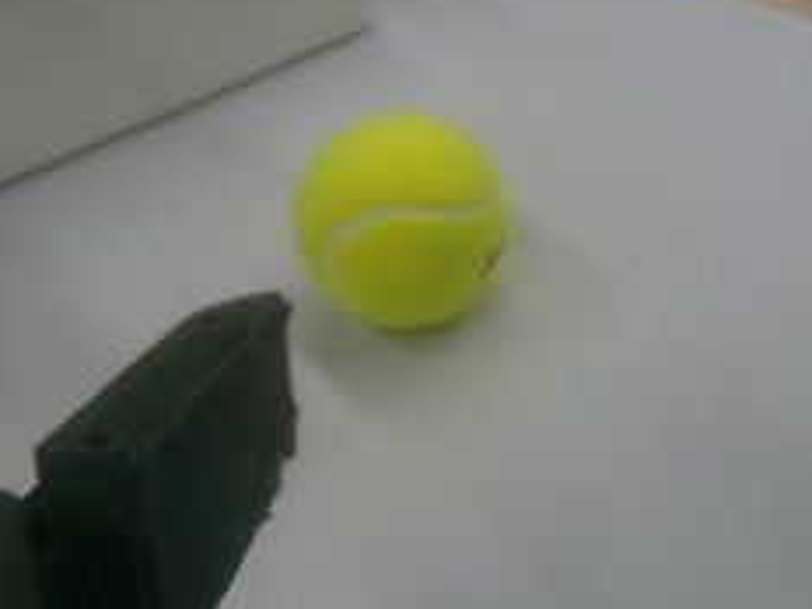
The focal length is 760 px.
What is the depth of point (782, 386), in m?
0.235
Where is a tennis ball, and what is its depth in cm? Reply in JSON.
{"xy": [397, 197], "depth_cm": 21.3}
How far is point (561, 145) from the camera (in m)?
0.331
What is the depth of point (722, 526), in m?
0.203
